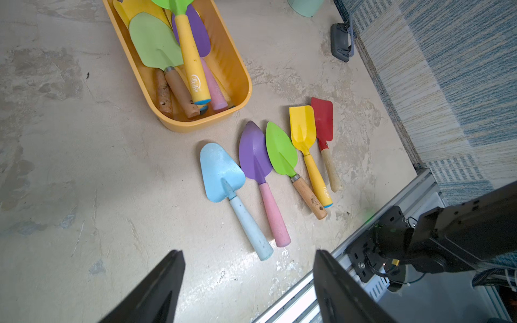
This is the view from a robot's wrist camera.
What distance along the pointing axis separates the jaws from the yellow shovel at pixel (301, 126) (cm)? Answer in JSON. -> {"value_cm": 30.5}
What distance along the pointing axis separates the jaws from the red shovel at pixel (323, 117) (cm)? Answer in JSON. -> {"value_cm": 34.7}
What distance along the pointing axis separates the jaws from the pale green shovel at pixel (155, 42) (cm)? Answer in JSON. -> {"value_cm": 27.2}
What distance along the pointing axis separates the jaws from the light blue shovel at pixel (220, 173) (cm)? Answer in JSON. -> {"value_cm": 19.7}
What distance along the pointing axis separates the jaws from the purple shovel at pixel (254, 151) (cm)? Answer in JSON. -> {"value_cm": 24.1}
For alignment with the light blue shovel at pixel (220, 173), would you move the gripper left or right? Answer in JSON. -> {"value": "left"}
